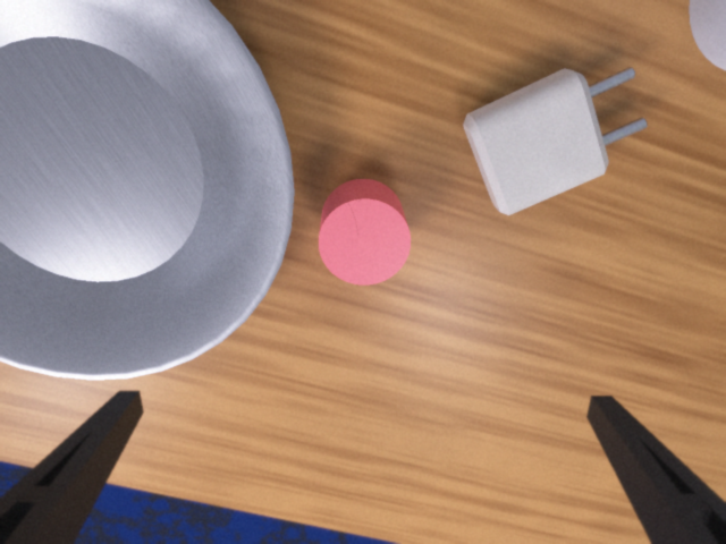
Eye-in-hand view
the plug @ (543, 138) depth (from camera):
191 mm
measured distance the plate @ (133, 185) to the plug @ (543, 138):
153 mm
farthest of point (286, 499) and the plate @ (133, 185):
Point (286, 499)
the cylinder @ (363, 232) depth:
194 mm
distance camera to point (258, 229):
204 mm
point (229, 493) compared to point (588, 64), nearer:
Point (588, 64)
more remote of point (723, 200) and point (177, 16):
Point (723, 200)
